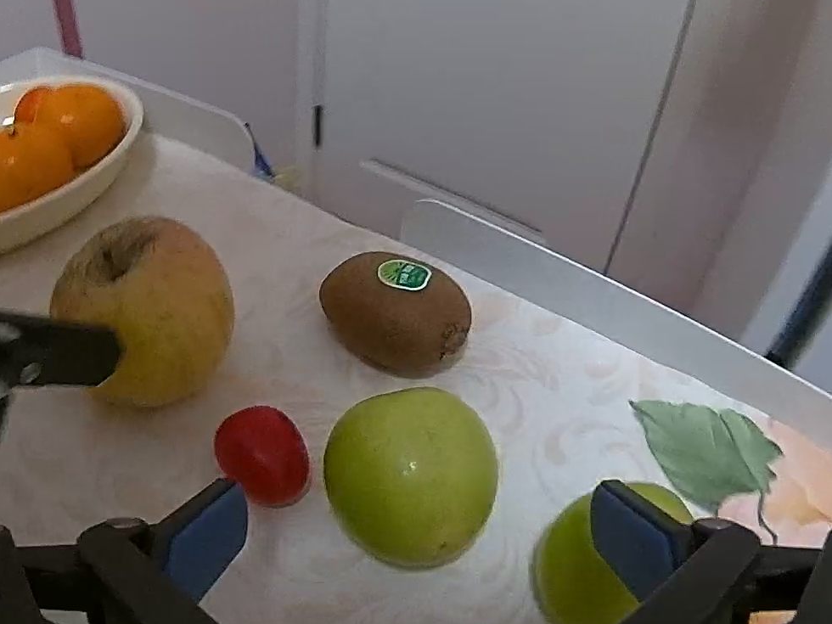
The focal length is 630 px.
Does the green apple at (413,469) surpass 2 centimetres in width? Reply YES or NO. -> YES.
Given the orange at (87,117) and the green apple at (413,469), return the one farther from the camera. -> The orange.
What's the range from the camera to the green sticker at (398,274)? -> 25.0 centimetres.
